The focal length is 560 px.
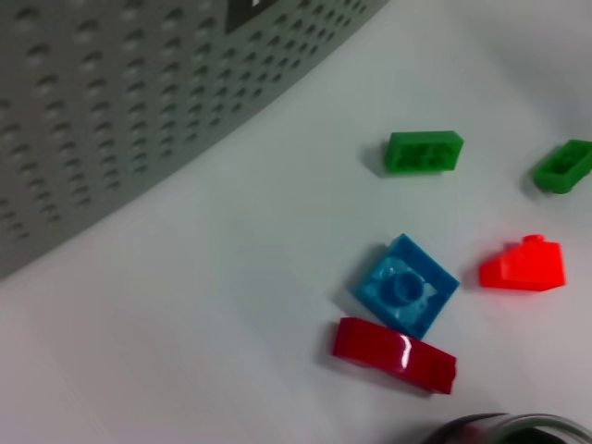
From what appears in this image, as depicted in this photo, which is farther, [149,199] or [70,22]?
[149,199]

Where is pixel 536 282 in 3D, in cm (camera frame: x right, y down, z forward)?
(10.4, 2.4, 24.2)

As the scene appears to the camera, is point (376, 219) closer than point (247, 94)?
No

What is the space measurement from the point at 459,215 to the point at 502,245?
2.4cm

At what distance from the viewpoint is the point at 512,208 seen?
269 mm

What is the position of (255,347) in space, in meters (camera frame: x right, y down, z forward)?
(-0.014, 0.047, 0.219)

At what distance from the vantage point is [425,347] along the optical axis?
22.4 cm

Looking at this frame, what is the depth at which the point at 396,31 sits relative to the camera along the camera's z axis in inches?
11.13

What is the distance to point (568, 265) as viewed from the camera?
267 mm

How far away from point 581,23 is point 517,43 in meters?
0.049

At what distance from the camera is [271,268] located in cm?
23.0

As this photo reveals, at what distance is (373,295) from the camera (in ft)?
0.744

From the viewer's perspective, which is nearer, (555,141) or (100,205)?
(100,205)

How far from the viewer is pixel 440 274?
236 mm

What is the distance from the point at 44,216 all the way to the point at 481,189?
7.54 inches

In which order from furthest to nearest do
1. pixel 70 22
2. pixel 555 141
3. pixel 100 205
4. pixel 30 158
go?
1. pixel 555 141
2. pixel 100 205
3. pixel 30 158
4. pixel 70 22

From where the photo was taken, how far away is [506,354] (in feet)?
0.806

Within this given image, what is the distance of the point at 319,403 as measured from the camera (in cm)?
21.9

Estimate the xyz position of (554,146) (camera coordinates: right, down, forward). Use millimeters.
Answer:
(133, -40, 286)

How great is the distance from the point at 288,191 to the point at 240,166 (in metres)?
0.023

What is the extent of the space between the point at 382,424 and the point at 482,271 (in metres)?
0.081

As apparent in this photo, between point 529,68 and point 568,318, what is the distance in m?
0.131

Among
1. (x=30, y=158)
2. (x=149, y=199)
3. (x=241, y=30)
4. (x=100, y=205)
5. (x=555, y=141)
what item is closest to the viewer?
(x=30, y=158)
